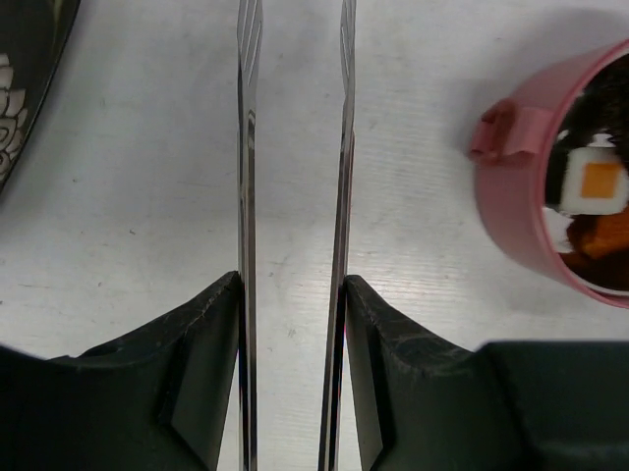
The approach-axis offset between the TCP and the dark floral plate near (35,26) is 143 mm.
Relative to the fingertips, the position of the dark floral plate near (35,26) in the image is higher.
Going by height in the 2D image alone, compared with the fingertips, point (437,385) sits lower.
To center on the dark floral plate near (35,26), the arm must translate left.
